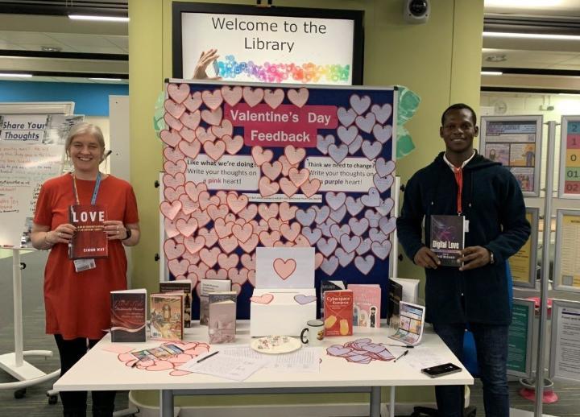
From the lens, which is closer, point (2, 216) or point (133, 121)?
point (133, 121)

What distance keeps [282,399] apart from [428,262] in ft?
4.43

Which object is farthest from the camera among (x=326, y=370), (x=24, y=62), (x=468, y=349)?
(x=24, y=62)

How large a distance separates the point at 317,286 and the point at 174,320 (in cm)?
72

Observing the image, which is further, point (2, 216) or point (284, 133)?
point (2, 216)

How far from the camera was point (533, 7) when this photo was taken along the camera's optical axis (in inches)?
193

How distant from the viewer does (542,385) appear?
8.52ft

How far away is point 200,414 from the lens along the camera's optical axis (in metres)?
2.73

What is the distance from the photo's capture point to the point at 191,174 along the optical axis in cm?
219

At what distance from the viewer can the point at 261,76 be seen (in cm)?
257

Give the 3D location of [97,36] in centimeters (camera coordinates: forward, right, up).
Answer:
(653, -281, 251)

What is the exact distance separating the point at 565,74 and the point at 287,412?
8361 millimetres

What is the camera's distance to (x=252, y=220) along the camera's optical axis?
2221 mm

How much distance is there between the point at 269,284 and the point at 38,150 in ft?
6.97

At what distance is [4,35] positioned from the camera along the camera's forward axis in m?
6.58

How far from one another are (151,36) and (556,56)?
7.12 metres

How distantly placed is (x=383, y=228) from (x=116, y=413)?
1947 millimetres

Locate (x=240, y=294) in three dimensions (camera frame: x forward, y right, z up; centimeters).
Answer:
(225, -25, -43)

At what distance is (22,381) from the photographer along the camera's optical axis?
314 cm

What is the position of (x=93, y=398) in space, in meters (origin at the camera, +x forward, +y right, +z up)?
(2.29, -1.01, -0.97)

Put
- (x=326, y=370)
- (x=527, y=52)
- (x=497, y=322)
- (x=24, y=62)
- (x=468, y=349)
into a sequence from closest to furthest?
(x=326, y=370), (x=497, y=322), (x=468, y=349), (x=527, y=52), (x=24, y=62)

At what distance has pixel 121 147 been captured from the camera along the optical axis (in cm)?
296

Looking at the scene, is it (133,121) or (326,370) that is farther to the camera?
(133,121)
